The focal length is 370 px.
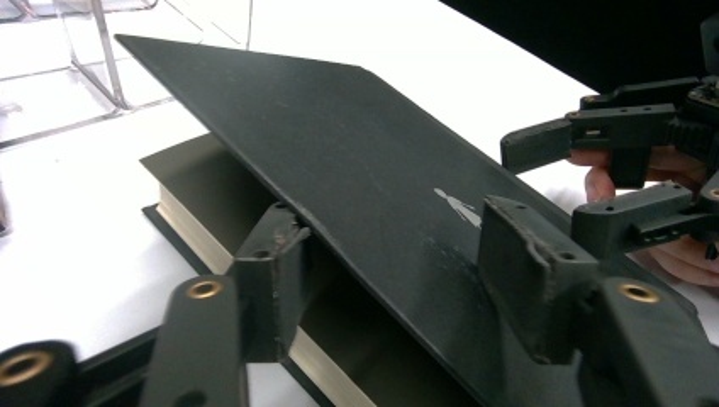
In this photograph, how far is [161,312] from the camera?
0.146m

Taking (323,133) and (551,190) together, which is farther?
(551,190)

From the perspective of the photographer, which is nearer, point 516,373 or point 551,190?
point 516,373

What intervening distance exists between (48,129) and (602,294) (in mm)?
223

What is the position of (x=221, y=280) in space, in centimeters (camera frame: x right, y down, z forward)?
(-2.5, 1.4, 6.7)

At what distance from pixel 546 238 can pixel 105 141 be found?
20.3 cm

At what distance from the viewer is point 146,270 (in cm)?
15.4

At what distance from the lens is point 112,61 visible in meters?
0.223

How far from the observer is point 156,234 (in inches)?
6.56

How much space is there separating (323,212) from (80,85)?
17.5cm

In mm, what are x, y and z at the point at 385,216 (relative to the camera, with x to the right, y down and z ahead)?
(10, 5, 140)

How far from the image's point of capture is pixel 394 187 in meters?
0.162

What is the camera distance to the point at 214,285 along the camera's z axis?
0.066 m

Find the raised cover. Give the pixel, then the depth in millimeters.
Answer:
[355,160], 164 millimeters

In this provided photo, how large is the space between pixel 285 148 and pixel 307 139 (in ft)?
0.056

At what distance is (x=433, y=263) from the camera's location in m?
0.132

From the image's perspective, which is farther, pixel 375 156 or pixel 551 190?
pixel 551 190

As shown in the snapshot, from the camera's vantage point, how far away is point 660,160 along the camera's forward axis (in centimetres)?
26.0
